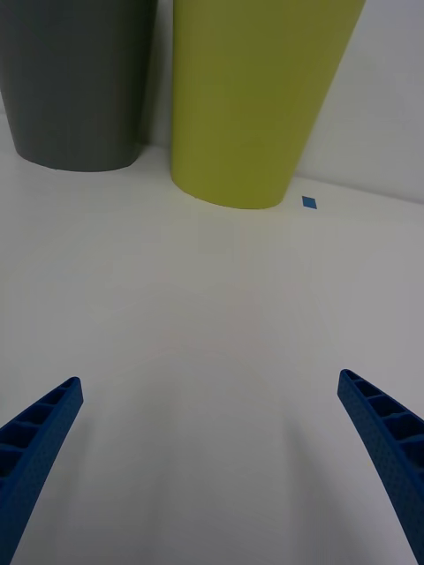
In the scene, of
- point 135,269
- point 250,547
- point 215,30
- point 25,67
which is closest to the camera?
point 250,547

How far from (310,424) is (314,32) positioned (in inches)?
12.67

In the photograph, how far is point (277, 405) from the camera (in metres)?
0.203

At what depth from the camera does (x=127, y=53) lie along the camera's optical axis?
1.186 ft

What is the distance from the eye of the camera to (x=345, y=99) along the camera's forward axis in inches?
19.10

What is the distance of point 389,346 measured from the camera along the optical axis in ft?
0.865

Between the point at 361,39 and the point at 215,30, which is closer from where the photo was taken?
the point at 215,30

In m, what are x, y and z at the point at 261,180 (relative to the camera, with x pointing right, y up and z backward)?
(0.058, 0.118, -0.398)

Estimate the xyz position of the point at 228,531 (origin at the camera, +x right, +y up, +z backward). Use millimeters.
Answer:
(8, -107, -148)

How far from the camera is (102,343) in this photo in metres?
0.217

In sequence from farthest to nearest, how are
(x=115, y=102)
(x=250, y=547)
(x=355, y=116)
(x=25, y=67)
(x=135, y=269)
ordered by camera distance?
(x=355, y=116) → (x=115, y=102) → (x=25, y=67) → (x=135, y=269) → (x=250, y=547)

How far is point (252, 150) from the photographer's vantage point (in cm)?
37.0

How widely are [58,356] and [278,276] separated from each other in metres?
0.193

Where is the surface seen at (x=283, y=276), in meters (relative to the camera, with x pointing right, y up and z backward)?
(0.066, 0.006, -0.315)

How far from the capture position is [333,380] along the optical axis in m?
0.227

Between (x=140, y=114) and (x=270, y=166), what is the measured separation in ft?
0.628

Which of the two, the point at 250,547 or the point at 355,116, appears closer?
the point at 250,547

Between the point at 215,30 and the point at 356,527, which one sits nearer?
the point at 356,527

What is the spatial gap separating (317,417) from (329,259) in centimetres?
19.2

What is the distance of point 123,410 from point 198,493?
5.6cm

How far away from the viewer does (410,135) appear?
50.4cm

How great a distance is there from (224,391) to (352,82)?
0.471 meters

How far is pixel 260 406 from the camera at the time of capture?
201 millimetres
